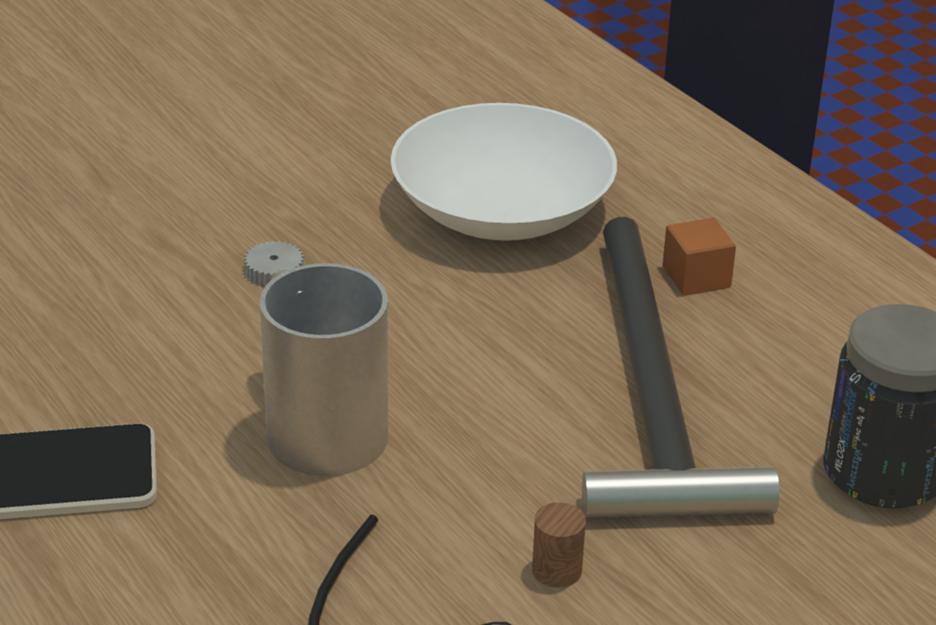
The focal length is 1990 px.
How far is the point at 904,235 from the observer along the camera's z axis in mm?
2952

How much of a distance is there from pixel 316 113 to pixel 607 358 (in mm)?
361

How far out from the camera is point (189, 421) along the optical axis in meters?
1.206

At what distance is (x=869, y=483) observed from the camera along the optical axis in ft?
3.746

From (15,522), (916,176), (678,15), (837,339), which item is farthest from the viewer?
(916,176)

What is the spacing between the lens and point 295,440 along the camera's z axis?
1.157 meters

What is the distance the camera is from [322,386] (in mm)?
1129

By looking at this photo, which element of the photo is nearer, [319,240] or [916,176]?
[319,240]

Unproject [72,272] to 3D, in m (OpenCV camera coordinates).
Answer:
(-0.265, -0.027, 1.330)

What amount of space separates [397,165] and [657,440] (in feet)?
1.042

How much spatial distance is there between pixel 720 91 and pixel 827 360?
1511 millimetres

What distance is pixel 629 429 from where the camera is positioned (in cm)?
120.9

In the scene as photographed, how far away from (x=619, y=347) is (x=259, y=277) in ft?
0.801

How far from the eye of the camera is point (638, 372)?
1.223 m

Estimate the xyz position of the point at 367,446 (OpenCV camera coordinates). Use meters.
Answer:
(-0.059, 0.078, 1.168)

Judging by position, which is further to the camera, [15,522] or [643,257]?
[643,257]

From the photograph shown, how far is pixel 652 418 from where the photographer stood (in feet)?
3.881
